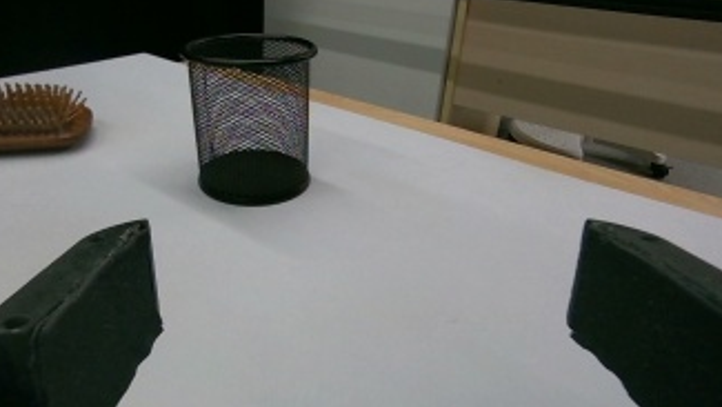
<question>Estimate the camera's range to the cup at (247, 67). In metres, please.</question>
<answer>The cup at (247, 67) is at a depth of 0.29 m.</answer>
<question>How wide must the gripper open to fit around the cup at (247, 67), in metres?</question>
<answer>The real-world width of the cup at (247, 67) is close to 0.07 m.</answer>
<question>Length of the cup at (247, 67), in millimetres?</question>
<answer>At full length, the cup at (247, 67) measures close to 127 mm.</answer>
